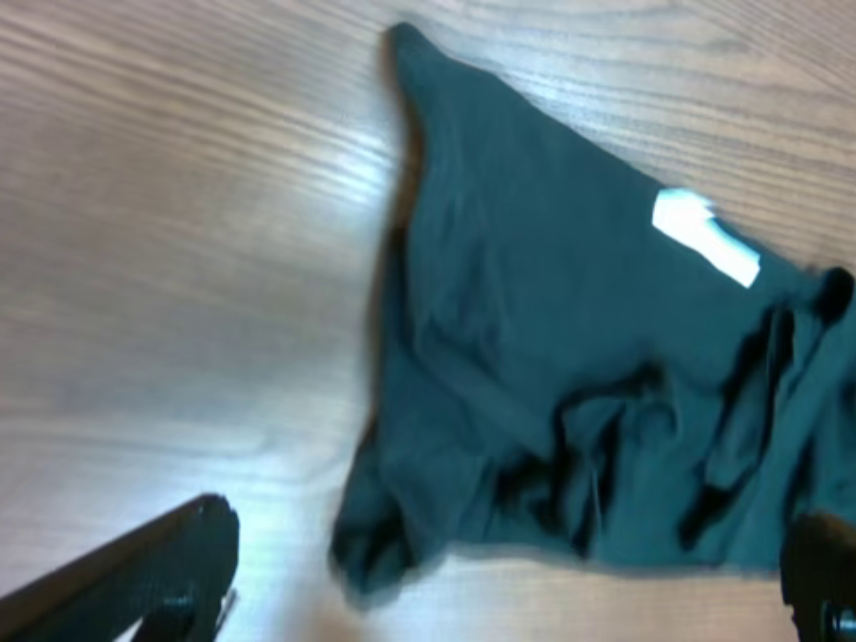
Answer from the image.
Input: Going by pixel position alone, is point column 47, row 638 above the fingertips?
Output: No.
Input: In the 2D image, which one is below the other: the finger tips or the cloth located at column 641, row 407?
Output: In the 2D image, the finger tips are below the cloth located at column 641, row 407.
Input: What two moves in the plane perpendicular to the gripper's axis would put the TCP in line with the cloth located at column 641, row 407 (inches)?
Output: Move 3.0 in right and 4.9 in down.
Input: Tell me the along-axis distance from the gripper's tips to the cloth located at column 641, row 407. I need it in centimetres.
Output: I'd say 21.7 cm.
